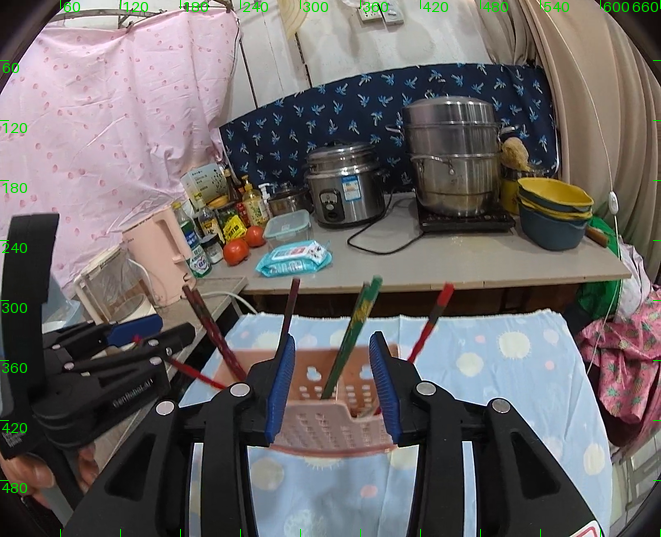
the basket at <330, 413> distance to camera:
20cm
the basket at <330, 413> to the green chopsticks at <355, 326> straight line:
8cm
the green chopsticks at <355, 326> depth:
22cm
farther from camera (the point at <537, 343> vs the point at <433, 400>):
the point at <537, 343>
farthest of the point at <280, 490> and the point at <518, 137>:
the point at <518, 137>
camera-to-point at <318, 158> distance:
72cm
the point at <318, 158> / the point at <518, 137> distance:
74cm
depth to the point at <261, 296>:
64cm
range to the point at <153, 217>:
52cm
